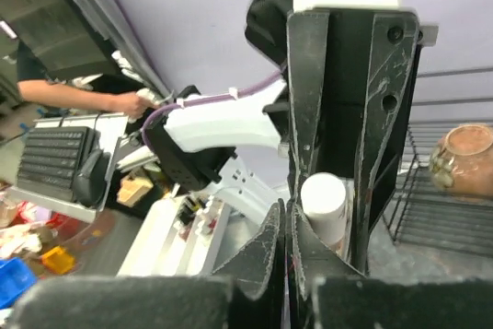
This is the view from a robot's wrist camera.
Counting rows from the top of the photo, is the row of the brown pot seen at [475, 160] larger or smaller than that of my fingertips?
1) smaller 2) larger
1) smaller
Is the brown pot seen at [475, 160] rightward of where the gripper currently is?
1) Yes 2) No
1) Yes
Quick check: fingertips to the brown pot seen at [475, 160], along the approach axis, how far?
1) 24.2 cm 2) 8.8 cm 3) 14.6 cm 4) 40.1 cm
1) 24.2 cm
